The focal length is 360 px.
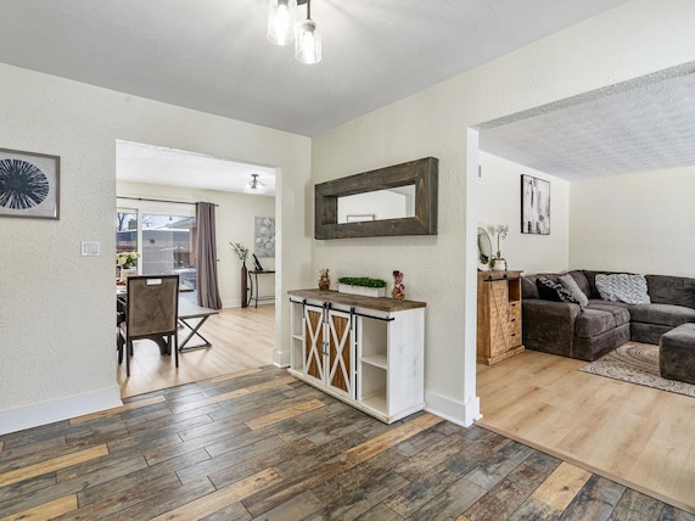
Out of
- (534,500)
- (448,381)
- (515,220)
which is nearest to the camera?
(534,500)

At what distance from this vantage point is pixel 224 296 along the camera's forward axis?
24.8 feet

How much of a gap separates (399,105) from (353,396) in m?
2.31

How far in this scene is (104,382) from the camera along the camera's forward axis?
9.25 feet

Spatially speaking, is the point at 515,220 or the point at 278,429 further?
the point at 515,220

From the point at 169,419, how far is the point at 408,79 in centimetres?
291

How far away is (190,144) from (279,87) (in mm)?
987

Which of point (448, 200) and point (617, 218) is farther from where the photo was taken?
point (617, 218)

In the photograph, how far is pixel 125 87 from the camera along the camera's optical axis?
8.96ft

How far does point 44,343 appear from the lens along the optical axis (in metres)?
2.62

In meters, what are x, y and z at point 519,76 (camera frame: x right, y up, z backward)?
(1.04, 1.11, -2.15)

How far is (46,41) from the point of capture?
2.19 m

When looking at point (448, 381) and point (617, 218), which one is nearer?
point (448, 381)

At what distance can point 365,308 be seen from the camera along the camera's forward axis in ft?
8.64

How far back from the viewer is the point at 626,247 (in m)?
5.51

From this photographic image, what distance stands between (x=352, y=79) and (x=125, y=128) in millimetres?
1776

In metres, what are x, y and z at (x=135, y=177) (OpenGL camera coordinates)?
(-3.44, 1.36, -6.09)

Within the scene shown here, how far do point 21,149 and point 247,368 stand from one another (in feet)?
8.06

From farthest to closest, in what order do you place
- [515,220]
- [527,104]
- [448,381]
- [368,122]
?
[515,220]
[368,122]
[448,381]
[527,104]

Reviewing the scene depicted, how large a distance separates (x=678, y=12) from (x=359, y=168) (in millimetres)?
2221

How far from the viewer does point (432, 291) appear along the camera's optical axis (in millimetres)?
2676

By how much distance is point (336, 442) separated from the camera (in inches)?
88.2

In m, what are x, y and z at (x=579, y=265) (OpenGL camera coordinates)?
(3.96, -0.09, -6.02)
